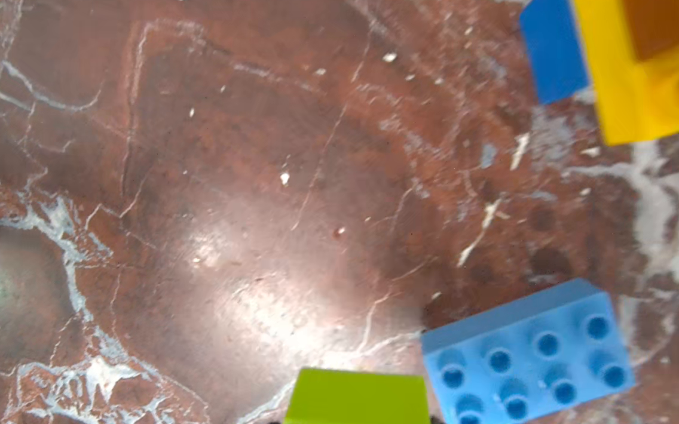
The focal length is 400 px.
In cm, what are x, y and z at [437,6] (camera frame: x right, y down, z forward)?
(3.6, -7.0, 14.6)

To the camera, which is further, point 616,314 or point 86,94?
point 86,94

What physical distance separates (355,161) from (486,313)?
0.239 feet

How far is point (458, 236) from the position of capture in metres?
0.153

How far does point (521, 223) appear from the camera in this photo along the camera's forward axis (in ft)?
0.489

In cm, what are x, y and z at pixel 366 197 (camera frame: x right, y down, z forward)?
(1.1, -0.5, 15.6)

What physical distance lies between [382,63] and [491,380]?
112 mm

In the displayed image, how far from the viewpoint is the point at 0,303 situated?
18.2 centimetres

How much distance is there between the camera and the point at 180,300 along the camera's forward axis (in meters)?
0.170

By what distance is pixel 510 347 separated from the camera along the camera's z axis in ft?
0.437

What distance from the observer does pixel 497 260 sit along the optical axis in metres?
0.151

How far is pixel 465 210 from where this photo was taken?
15.1cm

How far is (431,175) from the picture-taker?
152 millimetres

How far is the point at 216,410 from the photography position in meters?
0.173

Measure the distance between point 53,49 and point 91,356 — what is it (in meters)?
0.120

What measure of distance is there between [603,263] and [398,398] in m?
0.102

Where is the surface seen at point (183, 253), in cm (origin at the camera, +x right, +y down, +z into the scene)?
(-6.4, 1.6, 16.8)

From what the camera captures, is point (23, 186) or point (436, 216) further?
point (23, 186)

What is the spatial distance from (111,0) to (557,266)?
19.8 centimetres
